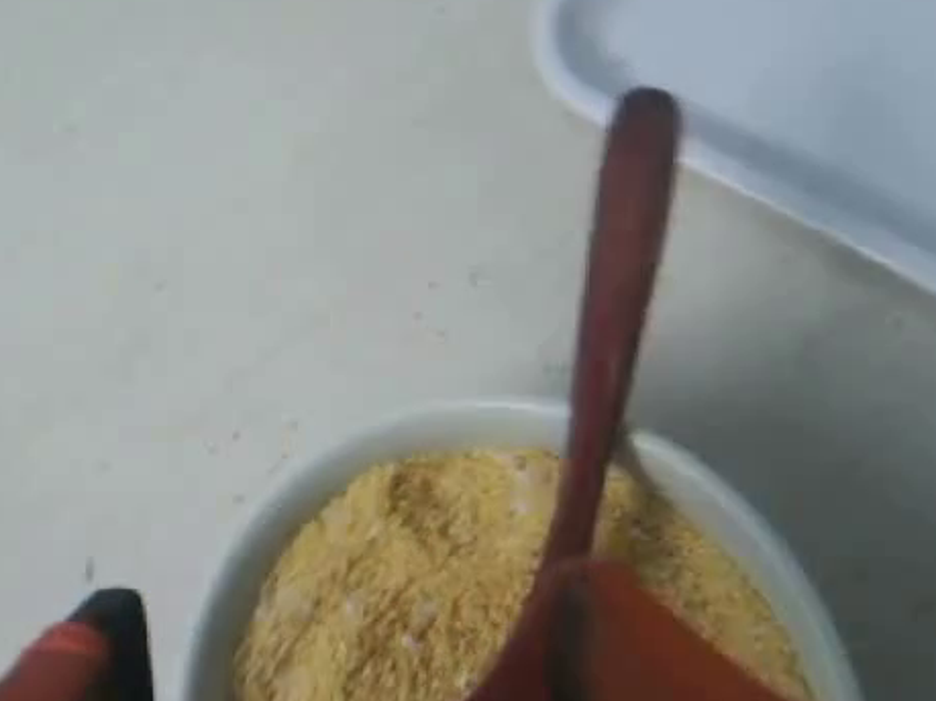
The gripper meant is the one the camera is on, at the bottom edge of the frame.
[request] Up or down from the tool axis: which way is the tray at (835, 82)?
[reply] You'd move up.
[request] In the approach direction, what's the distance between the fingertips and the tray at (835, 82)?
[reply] 5.9 inches or so.
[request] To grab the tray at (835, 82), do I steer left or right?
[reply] Right, no doubt.
